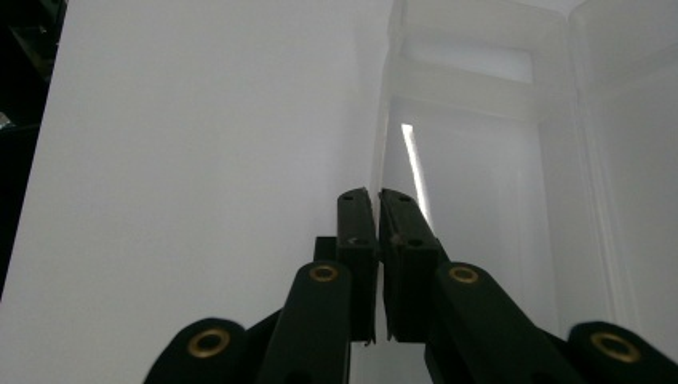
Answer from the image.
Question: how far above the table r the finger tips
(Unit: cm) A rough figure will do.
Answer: 2cm

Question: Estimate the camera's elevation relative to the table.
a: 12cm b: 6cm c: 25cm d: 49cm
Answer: a

